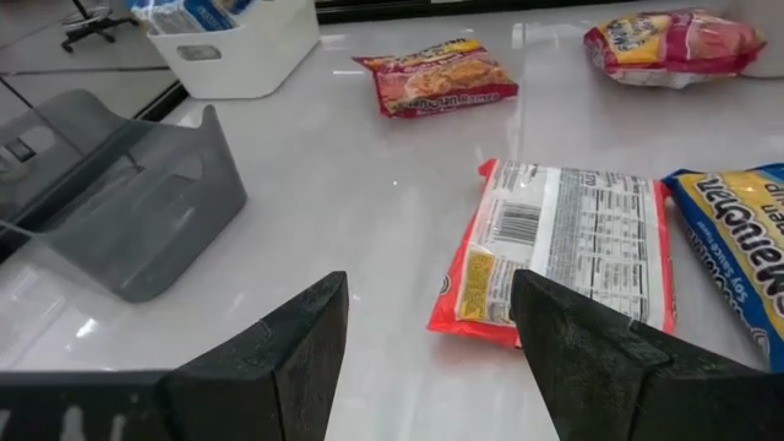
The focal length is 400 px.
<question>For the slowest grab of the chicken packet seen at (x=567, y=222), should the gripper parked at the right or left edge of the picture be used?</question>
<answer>left</answer>
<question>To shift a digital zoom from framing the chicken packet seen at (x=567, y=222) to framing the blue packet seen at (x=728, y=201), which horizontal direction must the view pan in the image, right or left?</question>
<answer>right</answer>
